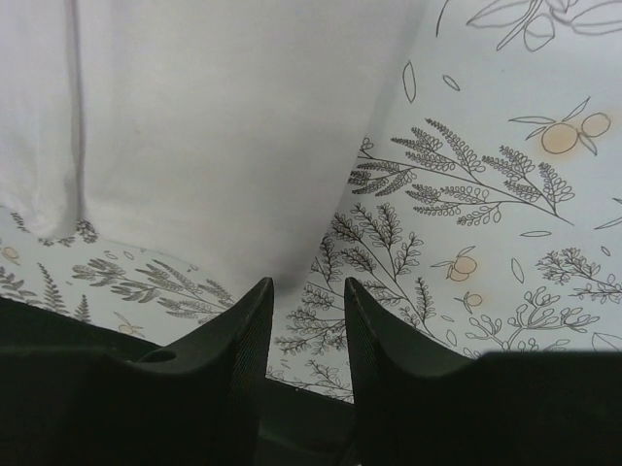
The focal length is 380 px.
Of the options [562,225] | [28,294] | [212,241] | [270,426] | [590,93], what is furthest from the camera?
[270,426]

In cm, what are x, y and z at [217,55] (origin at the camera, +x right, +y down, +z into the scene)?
(-3.3, -6.4, 13.4)

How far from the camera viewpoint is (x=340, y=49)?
0.13 metres

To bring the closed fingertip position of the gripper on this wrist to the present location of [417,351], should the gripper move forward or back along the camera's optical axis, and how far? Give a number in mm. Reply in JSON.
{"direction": "back", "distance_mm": 72}

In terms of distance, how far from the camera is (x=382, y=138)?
0.459 ft

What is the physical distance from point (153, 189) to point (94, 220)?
0.122ft

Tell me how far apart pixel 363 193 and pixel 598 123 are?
82mm

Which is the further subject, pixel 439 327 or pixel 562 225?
pixel 439 327

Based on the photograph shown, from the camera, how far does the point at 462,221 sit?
153mm

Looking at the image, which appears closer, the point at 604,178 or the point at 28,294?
the point at 604,178

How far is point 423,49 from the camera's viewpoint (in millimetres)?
123

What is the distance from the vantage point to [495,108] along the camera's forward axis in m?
0.13

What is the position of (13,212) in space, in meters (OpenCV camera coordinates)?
(-0.149, -0.013, 0.189)

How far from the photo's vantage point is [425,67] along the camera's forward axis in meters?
0.12

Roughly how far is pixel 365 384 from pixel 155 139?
0.13m

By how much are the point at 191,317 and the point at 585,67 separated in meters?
0.20

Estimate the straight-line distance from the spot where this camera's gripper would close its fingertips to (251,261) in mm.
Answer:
40

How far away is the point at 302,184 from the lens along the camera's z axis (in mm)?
155

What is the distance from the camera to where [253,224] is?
0.17 metres

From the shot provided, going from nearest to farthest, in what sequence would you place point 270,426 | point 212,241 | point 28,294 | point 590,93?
1. point 590,93
2. point 212,241
3. point 28,294
4. point 270,426

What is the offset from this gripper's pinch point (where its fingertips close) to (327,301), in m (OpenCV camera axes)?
(0.009, 0.012, 0.037)

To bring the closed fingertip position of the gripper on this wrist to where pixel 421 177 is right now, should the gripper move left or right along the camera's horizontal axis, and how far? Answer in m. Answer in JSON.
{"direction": "right", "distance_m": 0.043}

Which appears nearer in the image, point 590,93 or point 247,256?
point 590,93

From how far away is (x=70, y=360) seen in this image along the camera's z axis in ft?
0.11

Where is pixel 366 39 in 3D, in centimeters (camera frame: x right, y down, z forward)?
(1.8, -6.5, 12.4)

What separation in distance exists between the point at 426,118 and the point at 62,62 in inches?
5.43
